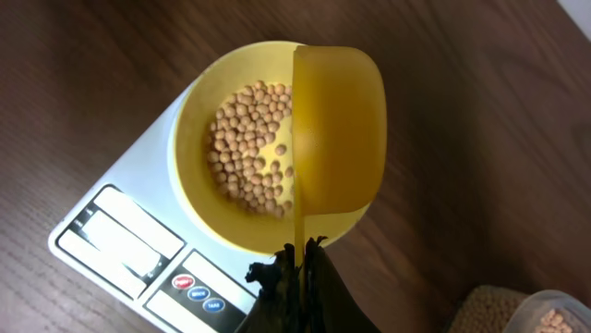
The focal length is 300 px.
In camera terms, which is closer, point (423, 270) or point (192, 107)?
point (192, 107)

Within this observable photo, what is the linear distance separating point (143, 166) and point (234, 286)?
0.353 ft

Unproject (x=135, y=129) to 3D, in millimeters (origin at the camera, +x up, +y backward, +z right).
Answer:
(26, -224, -118)

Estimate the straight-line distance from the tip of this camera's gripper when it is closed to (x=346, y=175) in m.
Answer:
0.036

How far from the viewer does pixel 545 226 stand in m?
0.324

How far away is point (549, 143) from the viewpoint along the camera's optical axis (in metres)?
0.326

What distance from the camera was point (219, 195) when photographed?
0.186m

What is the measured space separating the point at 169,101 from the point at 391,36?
20.4 centimetres

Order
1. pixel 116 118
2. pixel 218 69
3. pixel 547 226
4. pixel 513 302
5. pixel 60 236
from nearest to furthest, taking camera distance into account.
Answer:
pixel 218 69 → pixel 60 236 → pixel 116 118 → pixel 513 302 → pixel 547 226

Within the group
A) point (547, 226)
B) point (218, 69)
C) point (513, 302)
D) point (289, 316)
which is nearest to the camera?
point (289, 316)

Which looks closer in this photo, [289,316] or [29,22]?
[289,316]

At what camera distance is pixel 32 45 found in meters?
0.208

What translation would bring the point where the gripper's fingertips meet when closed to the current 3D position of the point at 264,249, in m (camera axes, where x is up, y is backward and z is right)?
(-0.012, -0.071, -0.015)

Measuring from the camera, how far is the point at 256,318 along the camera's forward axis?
61 millimetres

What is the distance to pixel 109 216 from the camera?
0.203m

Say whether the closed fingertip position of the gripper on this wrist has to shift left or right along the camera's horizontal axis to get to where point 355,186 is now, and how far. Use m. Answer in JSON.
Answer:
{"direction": "right", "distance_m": 0.021}

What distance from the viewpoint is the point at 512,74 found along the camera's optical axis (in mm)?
312

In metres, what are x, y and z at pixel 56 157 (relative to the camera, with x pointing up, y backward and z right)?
(0.005, -0.211, -0.168)

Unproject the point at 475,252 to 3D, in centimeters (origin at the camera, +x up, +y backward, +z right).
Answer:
(-8.9, -30.1, 18.5)

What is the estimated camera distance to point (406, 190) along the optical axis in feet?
0.922

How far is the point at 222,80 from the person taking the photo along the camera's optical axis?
17.3 cm

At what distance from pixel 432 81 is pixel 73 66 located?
0.302 meters

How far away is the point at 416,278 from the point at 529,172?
17.3 centimetres

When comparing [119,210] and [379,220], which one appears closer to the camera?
[119,210]

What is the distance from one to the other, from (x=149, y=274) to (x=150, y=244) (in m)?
0.022

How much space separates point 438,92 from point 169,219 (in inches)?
10.40

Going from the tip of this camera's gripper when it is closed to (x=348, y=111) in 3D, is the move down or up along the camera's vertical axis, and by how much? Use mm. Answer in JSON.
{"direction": "up", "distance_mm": 52}
